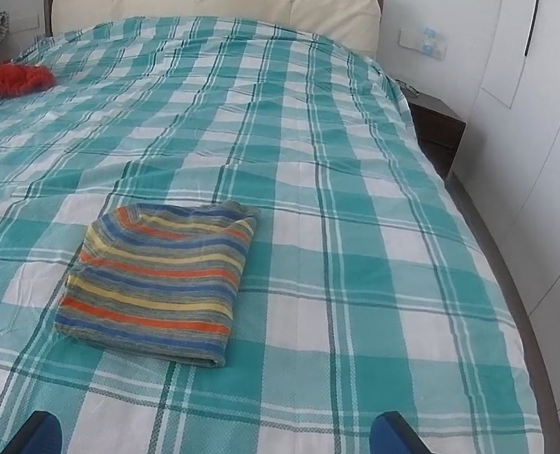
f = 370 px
<question>dist the spot at 135,95 to the spot at 43,47 (cm)? Number only.</question>
<answer>99.9</answer>
<question>is the camera less than 70 centimeters away from the spot at 135,95
Reply YES or NO.</question>
<answer>NO.</answer>
<question>How far off is the spot at 371,109 from the spot at 58,372 (cm)? Number only.</question>
<answer>118.9</answer>
